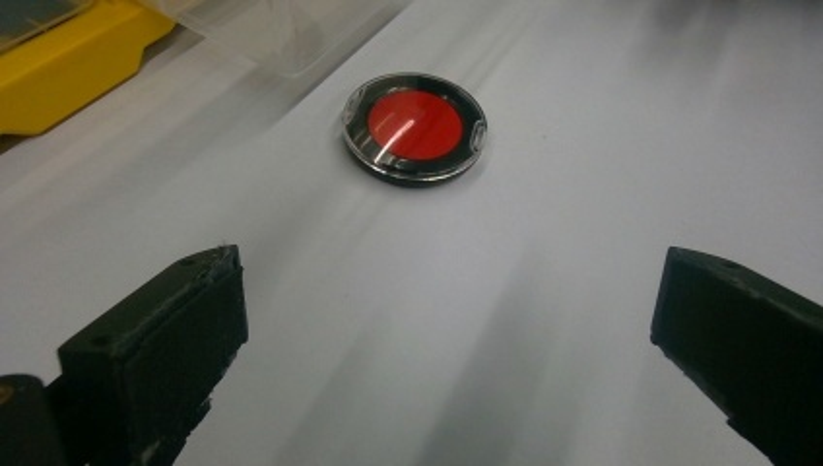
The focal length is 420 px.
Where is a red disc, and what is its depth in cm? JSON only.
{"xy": [416, 125], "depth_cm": 18.4}
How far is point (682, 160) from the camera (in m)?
0.194
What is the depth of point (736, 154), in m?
0.199
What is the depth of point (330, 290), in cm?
14.7
